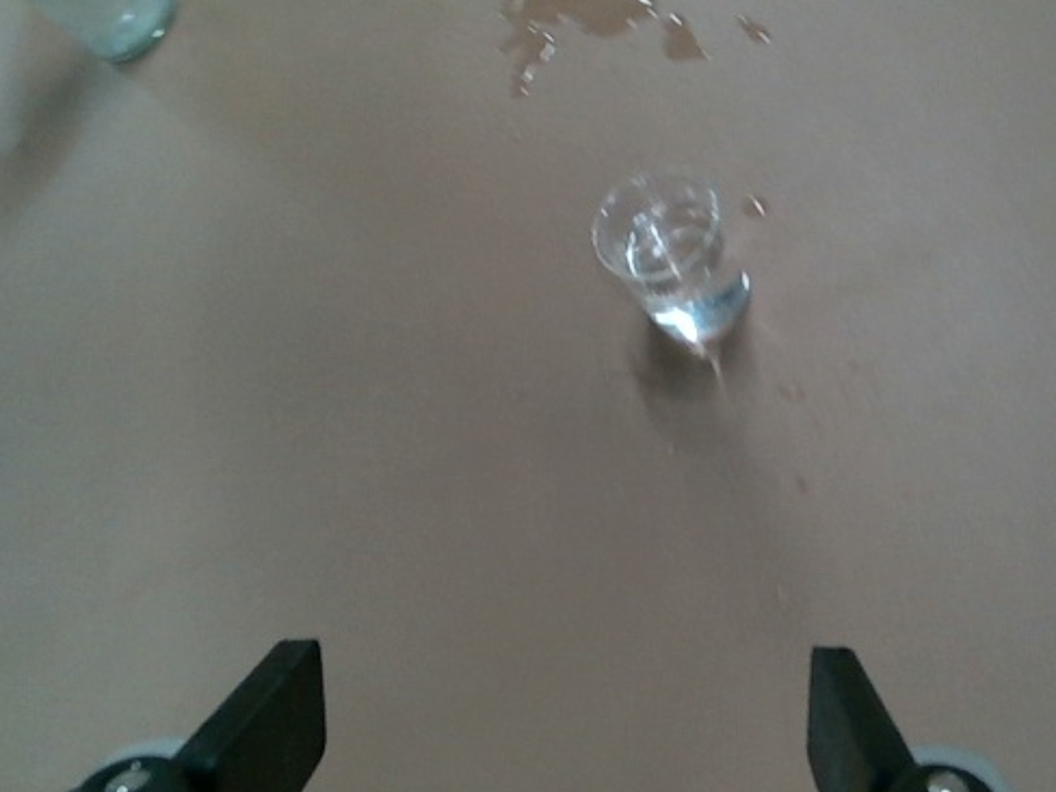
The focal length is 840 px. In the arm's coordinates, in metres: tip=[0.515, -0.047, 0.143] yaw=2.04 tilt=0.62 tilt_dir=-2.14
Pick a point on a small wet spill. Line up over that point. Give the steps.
Small wet spill: pixel (682, 46)
Spot straight below the gripper: (743, 687)
Gap right in the image ≈ -0.010 m
Gap up in the image ≈ 0.298 m
Image right, in the arm's axes = (cos(yaw), sin(yaw)) = (cos(2.04), sin(2.04)) = (-0.452, 0.892)
Image up, in the arm's axes = (-sin(yaw), cos(yaw)) = (-0.892, -0.452)
Move = gap right * image right + gap up * image up = -0.010 * (-0.452, 0.892) + 0.298 * (-0.892, -0.452) = (-0.261, -0.144) m
New position = tip + move = (0.515, -0.047) + (-0.261, -0.144) = (0.254, -0.191) m
Length of the move = sqrt((-0.261)^2 + (-0.144)^2) = 0.298 m
Lined up already (within 0.02 m)? 0.298 >= 0.02, so no
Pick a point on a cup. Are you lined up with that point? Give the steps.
Cup: pixel (658, 234)
Spot straight below the gripper: (743, 687)
Gap right in the image ≈ -0.025 m
Gap up in the image ≈ 0.190 m
Image right, in the arm's axes = (cos(yaw), sin(yaw)) = (cos(2.04), sin(2.04)) = (-0.452, 0.892)
Image up, in the arm's axes = (-sin(yaw), cos(yaw)) = (-0.892, -0.452)
Move = gap right * image right + gap up * image up = -0.025 * (-0.452, 0.892) + 0.190 * (-0.892, -0.452) = (-0.158, -0.108) m
New position = tip + move = (0.515, -0.047) + (-0.158, -0.108) = (0.357, -0.155) m
Length of the move = sqrt((-0.158)^2 + (-0.108)^2) = 0.191 m
Lined up (within 0.02 m)? 0.191 >= 0.02, so no
